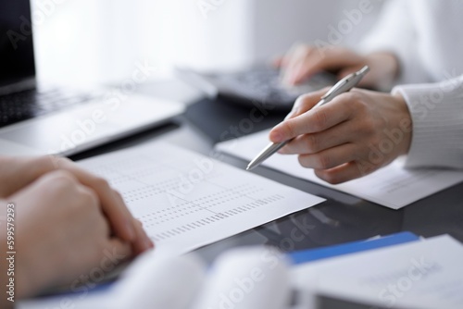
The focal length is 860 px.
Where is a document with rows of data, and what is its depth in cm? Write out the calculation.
Location: (193, 195)
Opposite edges: (81, 166), (321, 201)
Size in pixels = √((321 − 81)² + (201 − 166)²) = 243 px
Real size ≈ 21.5 cm
Depth = focal length × real size ÷ size in pixels = 860 × 21.5 ÷ 243 = 76.1 cm
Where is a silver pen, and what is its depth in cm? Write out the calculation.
Location: (323, 100)
Opposite edges: (246, 169), (368, 66)
Size in pixels = √((368 − 246)² + (169 − 66)²) = 160 px
Real size ≈ 15.2 cm
Depth = focal length × real size ÷ size in pixels = 860 × 15.2 ÷ 160 = 81.7 cm
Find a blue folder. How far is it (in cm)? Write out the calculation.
Location: (350, 247)
Opposite edges: (290, 258), (418, 236)
Size in pixels = √((418 − 290)² + (258 − 236)²) = 130 px
Real size ≈ 9.7 cm
Depth = focal length × real size ÷ size in pixels = 860 × 9.7 ÷ 130 = 64.2 cm
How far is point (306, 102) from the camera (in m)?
0.815
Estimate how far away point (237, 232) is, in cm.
69.5
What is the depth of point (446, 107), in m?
0.854
